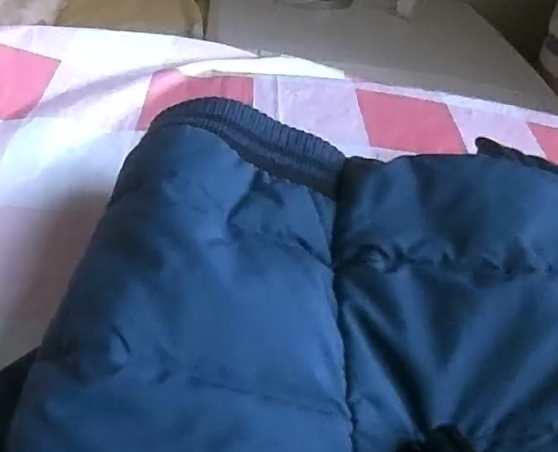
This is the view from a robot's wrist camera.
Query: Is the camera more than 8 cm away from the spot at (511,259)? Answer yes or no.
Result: yes
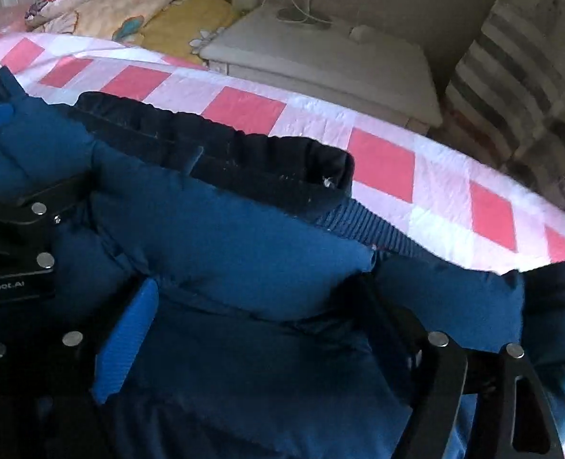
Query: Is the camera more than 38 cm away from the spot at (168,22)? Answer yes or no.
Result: yes
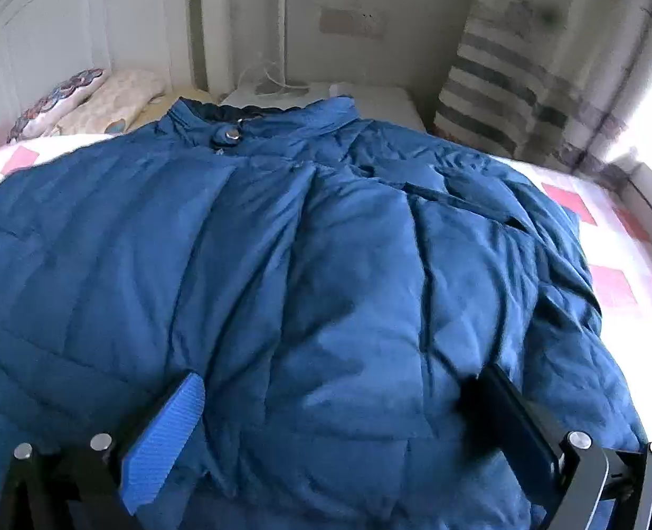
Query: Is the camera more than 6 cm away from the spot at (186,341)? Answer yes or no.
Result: yes
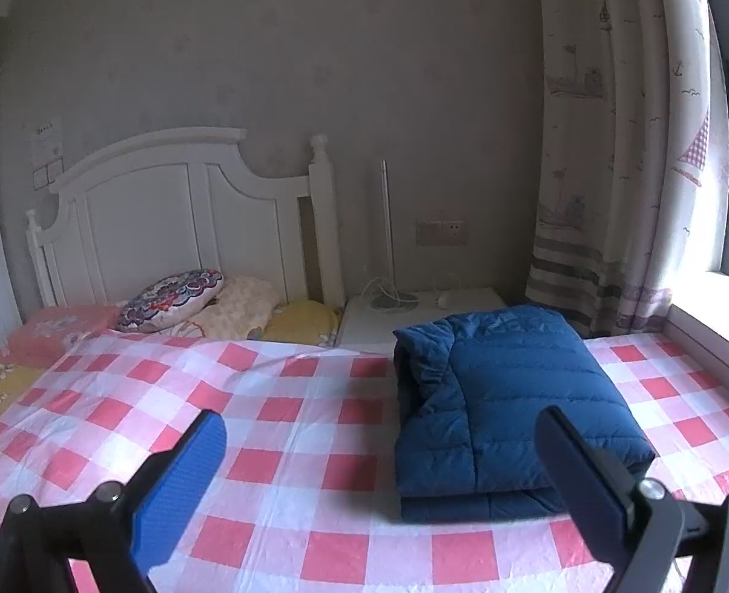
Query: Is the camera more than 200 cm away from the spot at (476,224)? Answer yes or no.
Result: no
